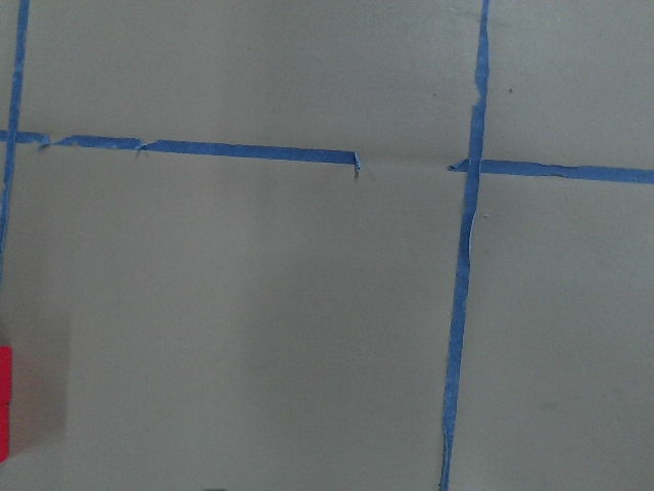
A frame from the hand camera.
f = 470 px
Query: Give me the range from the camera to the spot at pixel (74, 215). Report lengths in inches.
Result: 16.0 in
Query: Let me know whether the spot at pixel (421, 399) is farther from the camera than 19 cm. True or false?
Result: True
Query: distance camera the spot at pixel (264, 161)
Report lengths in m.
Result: 0.381 m
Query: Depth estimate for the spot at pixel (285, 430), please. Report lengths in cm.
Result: 37.3 cm
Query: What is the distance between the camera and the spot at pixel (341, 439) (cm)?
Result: 36.6 cm
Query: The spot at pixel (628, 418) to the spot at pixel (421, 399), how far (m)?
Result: 0.145 m
